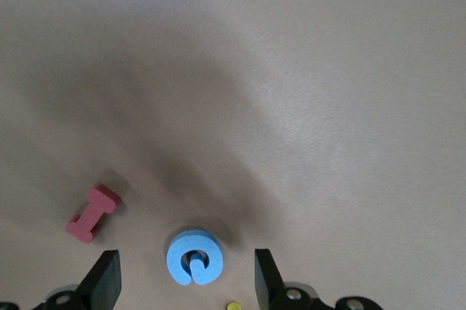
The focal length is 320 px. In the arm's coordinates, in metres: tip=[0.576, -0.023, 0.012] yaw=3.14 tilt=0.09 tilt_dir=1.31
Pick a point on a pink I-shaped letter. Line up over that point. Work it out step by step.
Pink I-shaped letter: at (104, 201)
Going straight down, the gripper lands at: (188, 253)
Gap right in the picture ≈ -0.044 m
Gap up in the picture ≈ 0.030 m
Picture right, in the arm's axes = (cos(yaw), sin(yaw)) = (cos(3.14), sin(3.14)) = (-1.000, 0.002)
Picture up, in the arm's axes = (-sin(yaw), cos(yaw)) = (-0.002, -1.000)
Move = gap right × picture right + gap up × picture up = -0.044 × (-1.000, 0.002) + 0.030 × (-0.002, -1.000) = (0.044, -0.030) m
Goal = tip + move = (0.576, -0.023) + (0.044, -0.030) = (0.620, -0.053) m
Distance to move = √(0.044² + (-0.030)²) = 0.053 m
Lined up already (within 0.02 m)? 0.053 ≥ 0.02, so no
